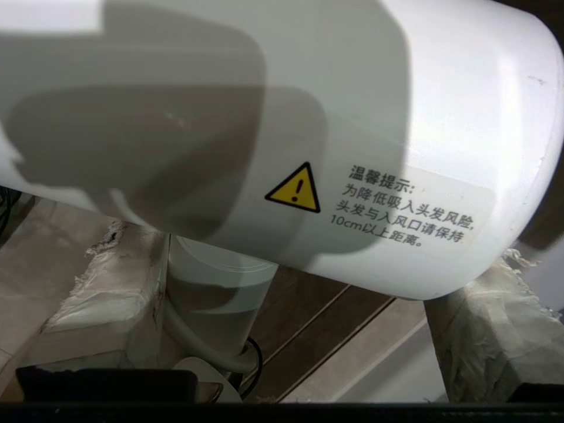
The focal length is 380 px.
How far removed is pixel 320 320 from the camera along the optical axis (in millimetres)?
426

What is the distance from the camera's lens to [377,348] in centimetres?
38.4

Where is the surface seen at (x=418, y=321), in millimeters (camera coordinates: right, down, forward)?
(136, 110, 385)

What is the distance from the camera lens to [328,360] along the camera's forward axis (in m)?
0.384

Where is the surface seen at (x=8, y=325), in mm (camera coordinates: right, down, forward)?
(-709, 296, 917)

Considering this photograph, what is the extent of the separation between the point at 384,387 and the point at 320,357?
8.0 centimetres

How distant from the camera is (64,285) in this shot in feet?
2.971

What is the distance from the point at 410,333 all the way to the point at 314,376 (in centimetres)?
10.7

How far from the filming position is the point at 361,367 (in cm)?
39.1

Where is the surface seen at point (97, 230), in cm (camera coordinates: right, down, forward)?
(-44.8, 4.5, 88.1)

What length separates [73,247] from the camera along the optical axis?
2.901 feet

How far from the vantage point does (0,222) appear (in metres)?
0.648

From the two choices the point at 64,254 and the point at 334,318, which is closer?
the point at 334,318

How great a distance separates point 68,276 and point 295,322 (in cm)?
70.9

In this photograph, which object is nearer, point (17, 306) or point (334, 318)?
point (334, 318)

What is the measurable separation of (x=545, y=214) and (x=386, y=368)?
215mm

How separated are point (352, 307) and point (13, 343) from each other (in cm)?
98.1

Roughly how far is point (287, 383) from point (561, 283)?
0.293 meters

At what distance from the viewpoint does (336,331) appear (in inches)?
15.64

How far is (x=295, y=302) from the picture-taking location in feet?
1.579
